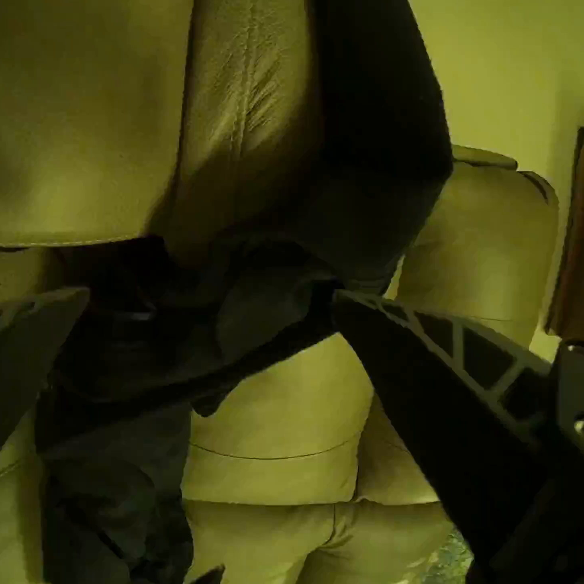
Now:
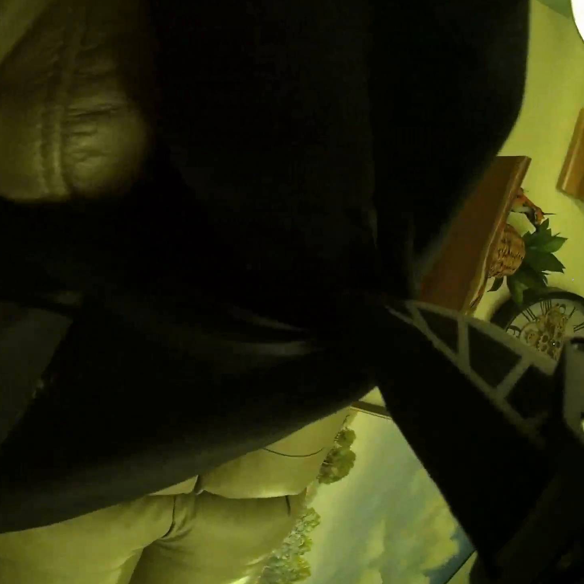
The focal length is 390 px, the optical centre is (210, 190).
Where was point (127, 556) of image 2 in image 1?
[292, 562]
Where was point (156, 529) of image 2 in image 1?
[318, 536]
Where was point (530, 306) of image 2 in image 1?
out of view
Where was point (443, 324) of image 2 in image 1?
on the gripper
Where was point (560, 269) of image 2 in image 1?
out of view
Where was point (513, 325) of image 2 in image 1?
out of view
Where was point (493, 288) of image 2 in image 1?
out of view
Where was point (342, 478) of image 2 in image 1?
hidden
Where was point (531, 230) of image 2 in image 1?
out of view
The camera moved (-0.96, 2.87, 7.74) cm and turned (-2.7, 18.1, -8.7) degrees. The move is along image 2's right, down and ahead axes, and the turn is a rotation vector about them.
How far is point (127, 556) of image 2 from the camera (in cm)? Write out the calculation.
In image 1: (292, 562)
Lens distortion: too large to triangulate
Depth by eye ~ 64.3 cm
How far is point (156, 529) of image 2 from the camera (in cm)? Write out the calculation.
In image 1: (318, 536)
Lens distortion: too large to triangulate
Depth by eye ~ 66.1 cm
